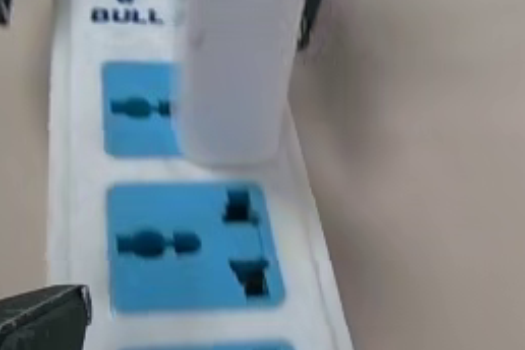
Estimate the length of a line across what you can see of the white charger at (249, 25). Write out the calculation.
Real size ≈ 2.4 cm
Edge pixels: (182, 24), (298, 27)
Size in pixels = √((298 − 182)² + (27 − 24)²) = 116 px
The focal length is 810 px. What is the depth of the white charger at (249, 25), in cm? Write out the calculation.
Distance from the camera = focal length × real size / size in pixels = 810 × 2.4 / 116 = 16.8 cm
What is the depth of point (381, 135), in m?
0.257
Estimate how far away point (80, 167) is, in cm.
18.4
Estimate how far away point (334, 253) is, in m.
0.221
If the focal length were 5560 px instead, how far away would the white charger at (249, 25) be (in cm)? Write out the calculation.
Distance from the camera = focal length × real size / size in pixels = 5560 × 2.4 / 116 = 115.0 cm
